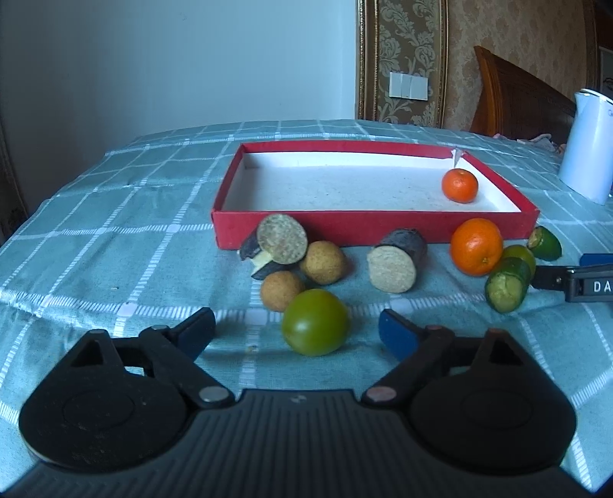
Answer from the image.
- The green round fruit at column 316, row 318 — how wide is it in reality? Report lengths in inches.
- ~1.3 in.
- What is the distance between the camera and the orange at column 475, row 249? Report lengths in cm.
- ~17.2 cm.
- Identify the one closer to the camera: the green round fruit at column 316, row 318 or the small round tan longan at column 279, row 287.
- The green round fruit.
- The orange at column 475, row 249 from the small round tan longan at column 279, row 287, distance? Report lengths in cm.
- ~13.6 cm.
